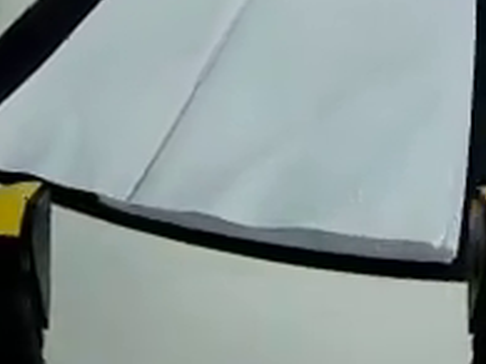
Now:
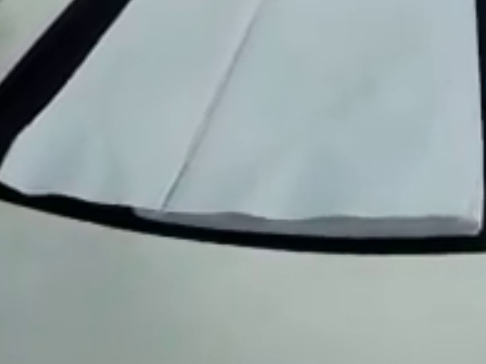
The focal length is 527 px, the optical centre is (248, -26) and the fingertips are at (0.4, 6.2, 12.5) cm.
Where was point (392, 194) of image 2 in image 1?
[368, 209]
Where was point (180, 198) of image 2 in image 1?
[148, 190]
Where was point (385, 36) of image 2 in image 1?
[378, 36]
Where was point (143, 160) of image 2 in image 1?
[115, 146]
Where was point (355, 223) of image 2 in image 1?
[327, 237]
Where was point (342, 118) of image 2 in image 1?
[326, 122]
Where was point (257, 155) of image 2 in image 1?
[233, 154]
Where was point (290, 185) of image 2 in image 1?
[264, 189]
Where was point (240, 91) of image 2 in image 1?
[222, 82]
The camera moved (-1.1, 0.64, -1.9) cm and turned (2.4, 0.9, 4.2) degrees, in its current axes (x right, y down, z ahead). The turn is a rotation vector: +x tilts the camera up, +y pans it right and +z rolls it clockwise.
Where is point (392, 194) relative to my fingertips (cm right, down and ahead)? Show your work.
Match in image 1: (368, 209)
Lens distortion: noticeable, but triangulation still works here
Without the rotation = (368, 209) rotated by (-2.4, -0.9, -4.2) degrees = (380, 226)
Disparity in y = 226 - 194 = 32 px
Pixels from centre = 226 - (-26) = 252 px
Depth = (focal length · move down - pixels from centre · move ahead) / disparity = (527 · 0.64 - 252 · (-1.9)) / 32 = (337.28 - (-478.8)) / 32 = 816.08 / 32 = 25.5 cm
Right of the camera ≈ 7.6 cm
Down from the camera ≈ 11.7 cm
Offset = (right, down, depth) - fingertips = (7.6, 11.7, 25.5) - (0.4, 6.2, 12.5) = (7.2, 5.5, 13.0) cm
If I closed now, would that point be between the fingertips? no
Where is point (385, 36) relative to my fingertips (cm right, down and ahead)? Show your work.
Match in image 1: (378, 36)
Lens distortion: small
Without the rotation = (378, 36) rotated by (-2.4, -0.9, -4.2) degrees = (375, 49)
Disparity in y = 49 - 36 = 13 px
Pixels from centre = 49 - (-26) = 75 px
Depth = (focal length · move down - pixels from centre · move ahead) / disparity = (527 · 0.64 - 75 · (-1.9)) / 13 = (337.28 - (-142.5)) / 13 = 479.78 / 13 = 36.9 cm
Right of the camera ≈ 9.8 cm
Down from the camera ≈ 4.5 cm
Offset = (right, down, depth) - fingertips = (9.8, 4.5, 36.9) - (0.4, 6.2, 12.5) = (9.4, -1.7, 24.4) cm
If I closed now, would that point be between the fingertips? no
